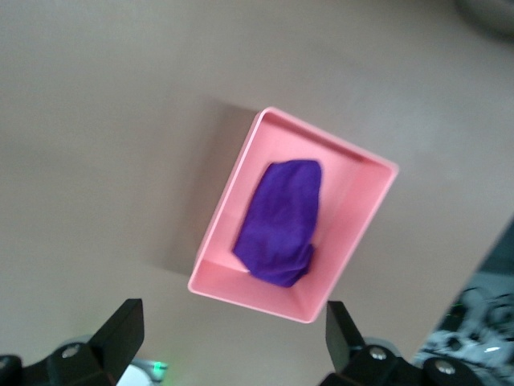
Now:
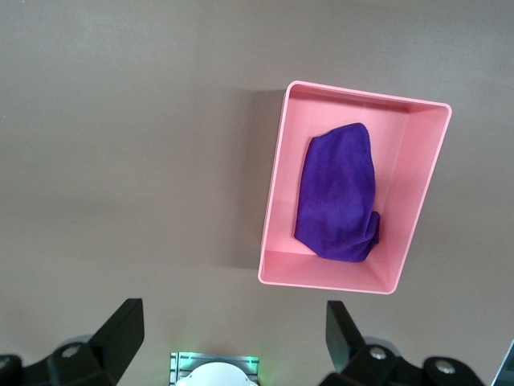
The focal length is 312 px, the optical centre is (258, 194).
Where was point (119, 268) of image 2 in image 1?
[38, 246]
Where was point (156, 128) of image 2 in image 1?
[120, 111]
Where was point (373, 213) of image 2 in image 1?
[309, 245]
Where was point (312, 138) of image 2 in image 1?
[272, 163]
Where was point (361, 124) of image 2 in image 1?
[318, 161]
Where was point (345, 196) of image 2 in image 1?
[289, 224]
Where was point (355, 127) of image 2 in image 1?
[312, 163]
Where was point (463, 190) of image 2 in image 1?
[389, 241]
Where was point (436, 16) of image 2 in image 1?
[401, 87]
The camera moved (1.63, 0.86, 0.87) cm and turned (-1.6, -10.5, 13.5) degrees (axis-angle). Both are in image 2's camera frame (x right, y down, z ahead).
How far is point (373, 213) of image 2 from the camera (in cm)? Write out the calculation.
Same point in image 1: (309, 245)
Lens distortion: small
Corrected for the turn = (309, 245) rotated by (1.6, 10.5, -13.5) degrees = (380, 218)
Shift in x = 380 - 373 = 7 px, too small to triangulate
Estimated depth ~ 58.0 cm
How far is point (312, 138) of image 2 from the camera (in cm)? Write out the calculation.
Same point in image 1: (272, 163)
Lens distortion: small
Corrected for the turn = (272, 163) rotated by (1.6, 10.5, -13.5) degrees = (321, 144)
Shift in x = 321 - 312 = 9 px, too small to triangulate
Estimated depth ~ 54.3 cm
